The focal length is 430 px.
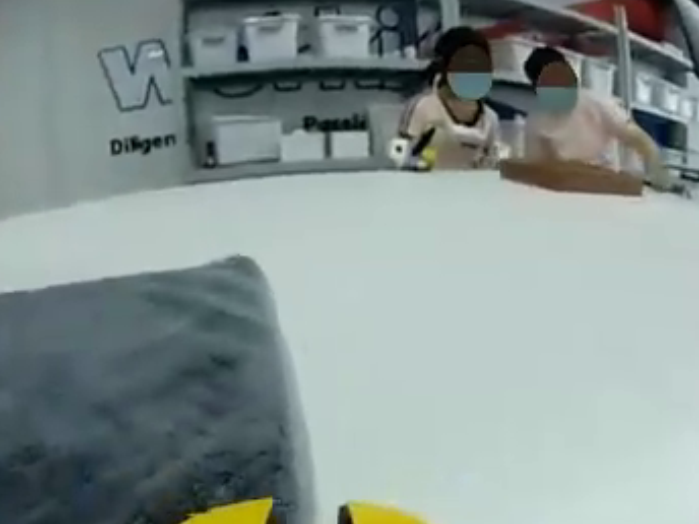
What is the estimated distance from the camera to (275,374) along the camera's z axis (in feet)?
0.66

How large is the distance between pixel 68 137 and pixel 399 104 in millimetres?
2295

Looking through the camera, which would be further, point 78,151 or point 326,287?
point 78,151

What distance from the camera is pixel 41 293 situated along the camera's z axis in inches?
12.92

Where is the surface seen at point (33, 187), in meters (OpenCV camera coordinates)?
(-2.148, -0.582, 2.361)

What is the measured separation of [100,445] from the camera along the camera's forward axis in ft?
0.47

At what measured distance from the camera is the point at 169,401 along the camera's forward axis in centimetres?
17.9

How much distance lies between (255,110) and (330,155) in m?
0.65

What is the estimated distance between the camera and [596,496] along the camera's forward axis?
4.76 inches

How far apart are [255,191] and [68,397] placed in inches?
28.74

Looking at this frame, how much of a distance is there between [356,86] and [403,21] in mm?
638

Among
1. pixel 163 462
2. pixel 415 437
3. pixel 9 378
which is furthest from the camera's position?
pixel 9 378

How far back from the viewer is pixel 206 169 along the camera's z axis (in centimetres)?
229.6

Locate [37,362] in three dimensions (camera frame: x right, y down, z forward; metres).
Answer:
(-0.192, 0.059, 0.209)

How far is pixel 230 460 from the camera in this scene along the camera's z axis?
0.467 ft

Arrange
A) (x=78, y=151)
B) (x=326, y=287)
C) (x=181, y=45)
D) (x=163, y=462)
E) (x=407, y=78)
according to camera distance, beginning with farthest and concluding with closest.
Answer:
1. (x=407, y=78)
2. (x=78, y=151)
3. (x=181, y=45)
4. (x=326, y=287)
5. (x=163, y=462)

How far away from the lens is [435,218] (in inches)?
22.80

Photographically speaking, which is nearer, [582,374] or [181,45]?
[582,374]

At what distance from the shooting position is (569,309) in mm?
282

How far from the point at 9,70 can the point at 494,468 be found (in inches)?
132.40

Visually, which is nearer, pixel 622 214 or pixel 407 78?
pixel 622 214

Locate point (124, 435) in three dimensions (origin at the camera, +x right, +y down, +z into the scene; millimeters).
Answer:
(-94, 73, 153)

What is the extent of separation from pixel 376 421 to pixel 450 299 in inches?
5.84
